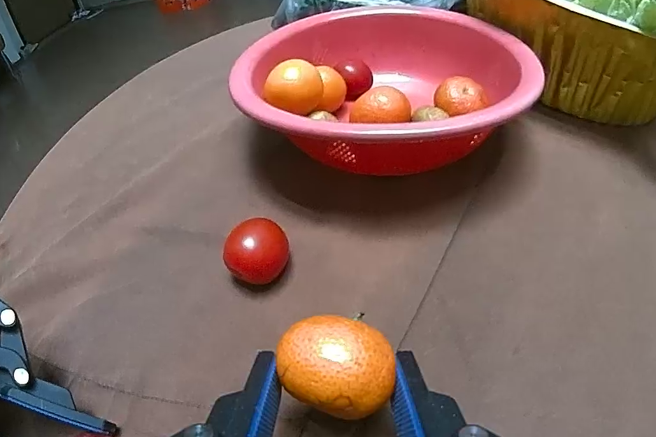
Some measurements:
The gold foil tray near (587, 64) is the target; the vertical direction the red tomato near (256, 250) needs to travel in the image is up.
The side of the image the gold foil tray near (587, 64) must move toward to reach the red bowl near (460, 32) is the left.
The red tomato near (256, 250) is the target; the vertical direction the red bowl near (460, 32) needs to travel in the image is down.
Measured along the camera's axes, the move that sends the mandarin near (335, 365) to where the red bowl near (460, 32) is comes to 0.096 meters to the right, 0.205 meters up and 0.144 meters forward.
